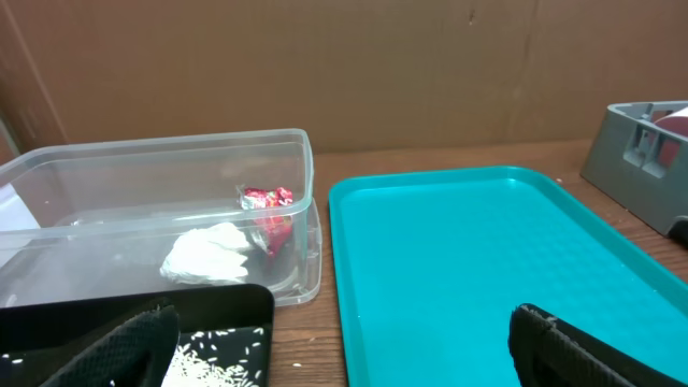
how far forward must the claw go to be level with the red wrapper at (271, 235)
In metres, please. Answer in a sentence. In the gripper's forward direction, the gap from the tips to the red wrapper at (271, 235) measures 0.171 m.
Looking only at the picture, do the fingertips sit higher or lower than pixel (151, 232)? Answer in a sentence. In the picture, the fingertips appear lower than pixel (151, 232).
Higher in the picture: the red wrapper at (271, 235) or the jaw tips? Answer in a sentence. In the picture, the red wrapper at (271, 235) appears higher than the jaw tips.
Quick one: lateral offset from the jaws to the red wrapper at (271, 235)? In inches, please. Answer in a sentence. To line the gripper up with the red wrapper at (271, 235), it needs to move 2.4 in to the left.
